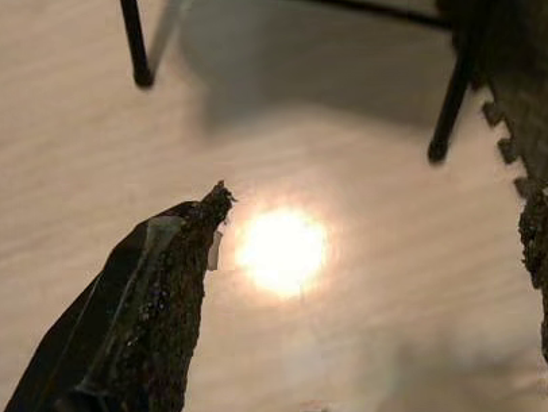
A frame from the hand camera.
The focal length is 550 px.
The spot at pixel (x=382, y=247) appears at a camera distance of 721 millimeters.
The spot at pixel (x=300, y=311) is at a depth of 710 millimeters.
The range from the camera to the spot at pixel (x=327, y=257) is 726 millimeters.
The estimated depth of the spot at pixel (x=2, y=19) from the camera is 843 millimeters.
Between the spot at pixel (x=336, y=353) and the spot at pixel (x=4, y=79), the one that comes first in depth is the spot at pixel (x=336, y=353).
